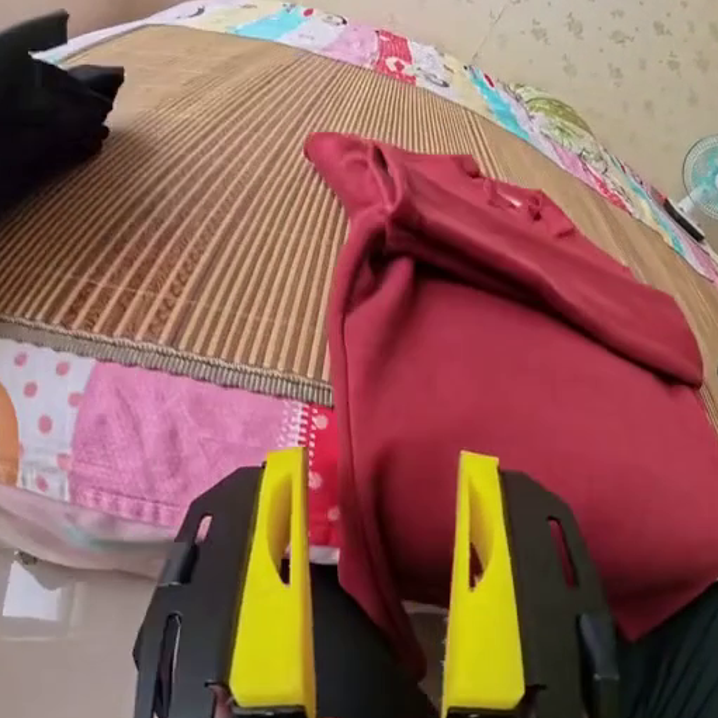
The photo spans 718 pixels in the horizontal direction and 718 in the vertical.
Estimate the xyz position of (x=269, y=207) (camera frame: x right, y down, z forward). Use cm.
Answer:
(-7.4, -12.7, 32.2)

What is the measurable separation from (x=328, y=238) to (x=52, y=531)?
0.909 ft

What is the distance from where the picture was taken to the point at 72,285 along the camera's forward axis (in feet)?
0.695

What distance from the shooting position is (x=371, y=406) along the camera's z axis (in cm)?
21.3

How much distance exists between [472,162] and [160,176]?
1.240 ft

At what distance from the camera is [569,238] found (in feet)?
1.633

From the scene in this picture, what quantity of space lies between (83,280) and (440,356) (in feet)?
0.759

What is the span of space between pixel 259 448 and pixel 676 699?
1.655 feet

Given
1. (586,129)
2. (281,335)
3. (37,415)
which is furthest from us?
(586,129)

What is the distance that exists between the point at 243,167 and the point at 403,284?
0.203m

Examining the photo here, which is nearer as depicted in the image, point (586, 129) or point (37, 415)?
point (37, 415)

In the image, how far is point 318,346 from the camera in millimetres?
235

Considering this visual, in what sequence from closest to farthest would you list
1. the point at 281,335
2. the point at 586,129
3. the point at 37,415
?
1. the point at 37,415
2. the point at 281,335
3. the point at 586,129

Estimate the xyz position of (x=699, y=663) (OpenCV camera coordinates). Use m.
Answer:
(0.388, 0.314, 0.247)

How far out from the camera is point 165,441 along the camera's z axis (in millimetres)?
180

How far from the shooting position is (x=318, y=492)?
7.56 inches

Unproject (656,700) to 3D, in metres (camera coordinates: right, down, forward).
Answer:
(0.342, 0.362, 0.250)

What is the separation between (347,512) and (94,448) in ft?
0.430

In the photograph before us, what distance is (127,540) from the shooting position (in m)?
0.184

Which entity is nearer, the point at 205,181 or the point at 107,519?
the point at 107,519

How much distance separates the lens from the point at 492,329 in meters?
0.292

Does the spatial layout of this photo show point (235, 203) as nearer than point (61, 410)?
No

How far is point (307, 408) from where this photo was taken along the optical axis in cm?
20.9
